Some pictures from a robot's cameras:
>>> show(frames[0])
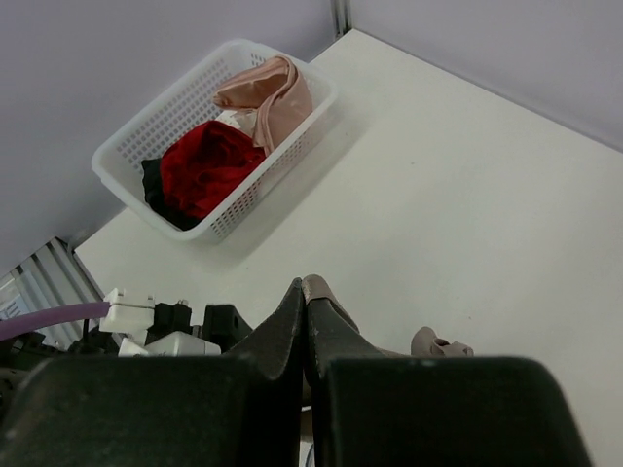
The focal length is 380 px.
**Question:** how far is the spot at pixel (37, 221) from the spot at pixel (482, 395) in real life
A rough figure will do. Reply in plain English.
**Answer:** 78 cm or so.

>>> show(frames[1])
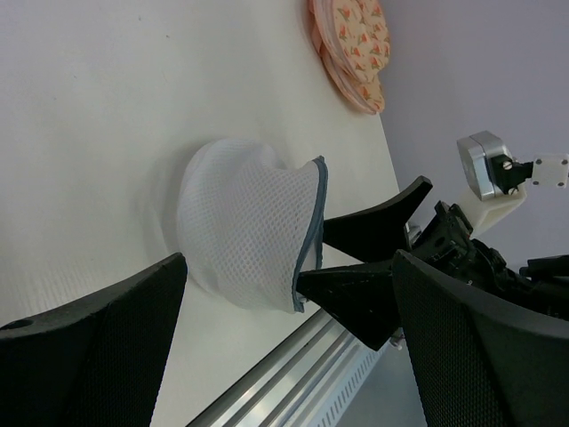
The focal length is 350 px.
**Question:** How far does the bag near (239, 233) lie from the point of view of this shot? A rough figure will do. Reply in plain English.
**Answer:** Close to 27 cm.

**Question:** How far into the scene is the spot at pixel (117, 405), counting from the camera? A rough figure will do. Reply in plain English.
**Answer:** It's roughly 9 cm from the lens.

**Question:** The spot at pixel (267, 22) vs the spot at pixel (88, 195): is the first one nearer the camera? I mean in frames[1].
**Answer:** no

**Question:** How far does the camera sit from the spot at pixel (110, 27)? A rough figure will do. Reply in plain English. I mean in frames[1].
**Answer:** It's about 30 cm away.

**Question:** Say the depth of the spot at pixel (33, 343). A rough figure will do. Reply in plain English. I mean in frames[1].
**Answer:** 6 cm.

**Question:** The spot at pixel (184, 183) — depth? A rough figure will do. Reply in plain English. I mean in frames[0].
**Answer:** About 53 cm.

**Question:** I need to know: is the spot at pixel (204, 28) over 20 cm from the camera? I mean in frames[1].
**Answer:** yes

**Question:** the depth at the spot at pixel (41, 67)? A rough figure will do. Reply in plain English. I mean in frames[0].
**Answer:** Roughly 52 cm.

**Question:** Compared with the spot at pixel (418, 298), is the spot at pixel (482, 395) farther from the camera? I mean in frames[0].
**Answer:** no

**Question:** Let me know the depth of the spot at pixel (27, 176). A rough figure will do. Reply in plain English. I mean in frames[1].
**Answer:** The camera is 23 cm from the spot at pixel (27, 176).

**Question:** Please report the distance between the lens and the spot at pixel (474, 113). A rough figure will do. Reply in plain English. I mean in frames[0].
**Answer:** Roughly 65 cm.

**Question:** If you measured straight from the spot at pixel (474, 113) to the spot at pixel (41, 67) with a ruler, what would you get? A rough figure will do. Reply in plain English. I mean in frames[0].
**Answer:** Estimated: 66 cm.

